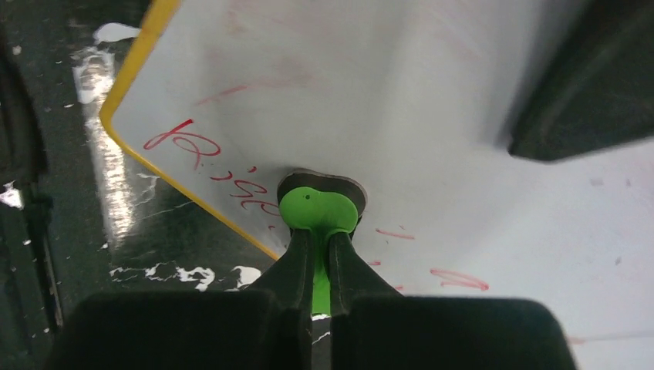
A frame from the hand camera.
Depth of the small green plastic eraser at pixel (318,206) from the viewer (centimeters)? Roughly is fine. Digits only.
13

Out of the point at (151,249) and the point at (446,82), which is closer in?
point at (446,82)

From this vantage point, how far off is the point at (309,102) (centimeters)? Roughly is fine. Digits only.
11

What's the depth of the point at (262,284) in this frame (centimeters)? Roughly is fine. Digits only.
8

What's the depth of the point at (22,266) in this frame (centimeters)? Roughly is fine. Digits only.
18

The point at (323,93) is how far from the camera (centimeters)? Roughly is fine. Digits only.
11

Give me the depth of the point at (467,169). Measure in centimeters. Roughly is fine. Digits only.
12

